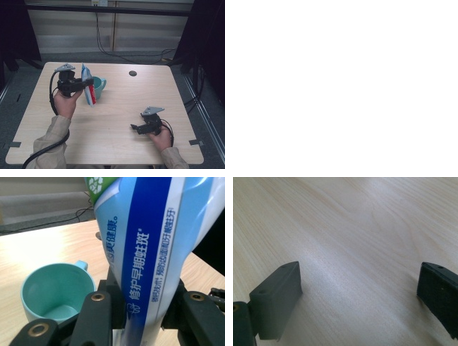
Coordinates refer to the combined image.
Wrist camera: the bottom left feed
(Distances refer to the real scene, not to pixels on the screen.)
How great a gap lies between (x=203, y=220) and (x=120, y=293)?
46 millimetres

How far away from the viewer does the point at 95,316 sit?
61 mm

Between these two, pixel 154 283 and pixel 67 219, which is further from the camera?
pixel 67 219

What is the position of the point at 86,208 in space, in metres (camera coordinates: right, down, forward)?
(-0.312, -0.643, 2.027)

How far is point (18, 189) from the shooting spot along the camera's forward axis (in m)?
1.328

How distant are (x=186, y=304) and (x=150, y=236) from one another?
3.4 cm

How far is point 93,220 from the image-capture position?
0.538 m

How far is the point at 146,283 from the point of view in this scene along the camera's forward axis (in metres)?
0.066

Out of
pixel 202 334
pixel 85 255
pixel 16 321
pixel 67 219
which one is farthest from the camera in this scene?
pixel 67 219

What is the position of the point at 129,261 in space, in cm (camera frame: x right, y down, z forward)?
(0.7, 0.0, 6.4)

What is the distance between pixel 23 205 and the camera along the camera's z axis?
1678 millimetres

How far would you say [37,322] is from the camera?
0.206ft

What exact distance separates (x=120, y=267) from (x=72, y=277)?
0.194 metres

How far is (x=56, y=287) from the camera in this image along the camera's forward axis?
25.7cm

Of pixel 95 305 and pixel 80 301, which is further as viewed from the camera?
pixel 80 301

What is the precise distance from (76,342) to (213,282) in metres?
0.514

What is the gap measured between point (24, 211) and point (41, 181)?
1.264ft

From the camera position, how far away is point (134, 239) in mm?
60

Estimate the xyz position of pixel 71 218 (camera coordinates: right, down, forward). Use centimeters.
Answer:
(-43.4, -46.5, 178.2)

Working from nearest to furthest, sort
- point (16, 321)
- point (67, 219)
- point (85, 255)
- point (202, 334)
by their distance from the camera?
point (202, 334)
point (16, 321)
point (85, 255)
point (67, 219)

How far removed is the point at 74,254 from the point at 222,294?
339 mm

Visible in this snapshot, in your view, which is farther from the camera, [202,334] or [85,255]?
[85,255]

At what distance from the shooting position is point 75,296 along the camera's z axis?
0.884 ft
